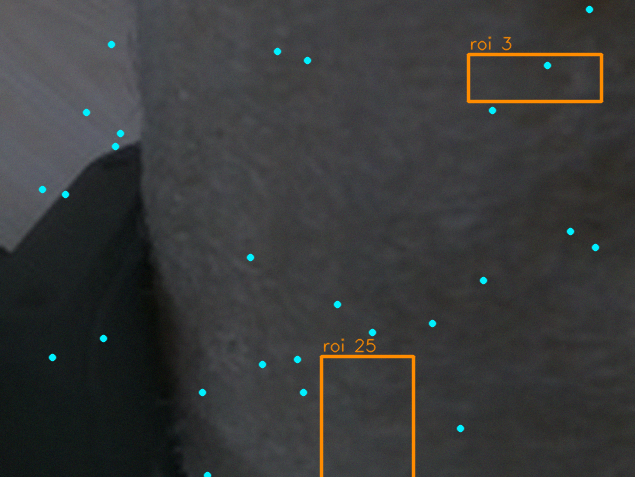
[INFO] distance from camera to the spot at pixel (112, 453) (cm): 7.5
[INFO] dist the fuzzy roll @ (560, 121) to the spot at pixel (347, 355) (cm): 2.4
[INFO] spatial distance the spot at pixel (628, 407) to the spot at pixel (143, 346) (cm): 4.1
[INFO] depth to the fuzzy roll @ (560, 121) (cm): 5.4
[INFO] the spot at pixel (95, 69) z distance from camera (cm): 29.0
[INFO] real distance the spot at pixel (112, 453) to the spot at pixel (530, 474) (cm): 3.2
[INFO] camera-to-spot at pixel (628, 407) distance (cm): 6.5
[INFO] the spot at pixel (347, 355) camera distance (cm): 6.7
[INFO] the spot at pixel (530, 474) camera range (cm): 6.9
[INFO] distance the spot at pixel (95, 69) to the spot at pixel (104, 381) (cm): 23.1
